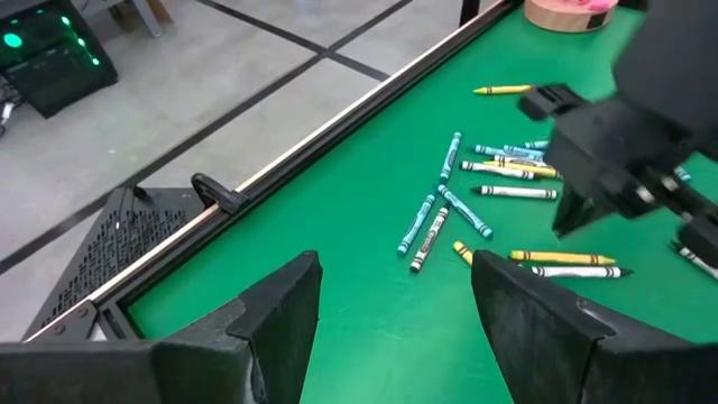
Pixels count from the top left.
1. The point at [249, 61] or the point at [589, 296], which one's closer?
The point at [589, 296].
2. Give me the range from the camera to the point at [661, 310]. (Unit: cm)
30.6 cm.
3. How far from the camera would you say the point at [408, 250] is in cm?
35.5 cm.
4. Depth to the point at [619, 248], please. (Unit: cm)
34.4 cm.
